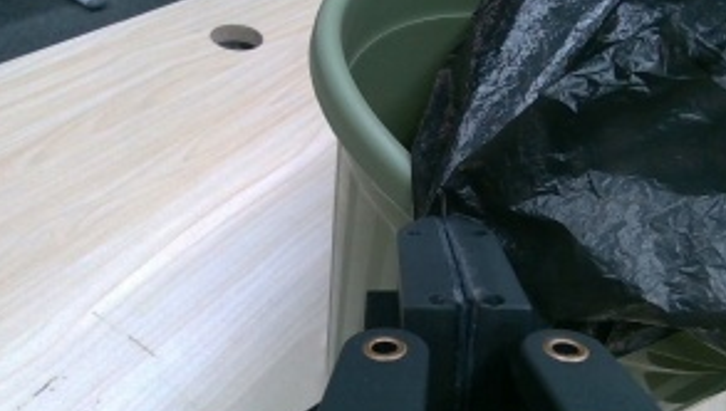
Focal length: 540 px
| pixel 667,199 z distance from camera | 4 inches |
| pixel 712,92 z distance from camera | 4 inches |
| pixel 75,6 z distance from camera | 69 inches |
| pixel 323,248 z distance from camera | 14 inches |
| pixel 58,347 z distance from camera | 11 inches |
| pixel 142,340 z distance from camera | 12 inches |
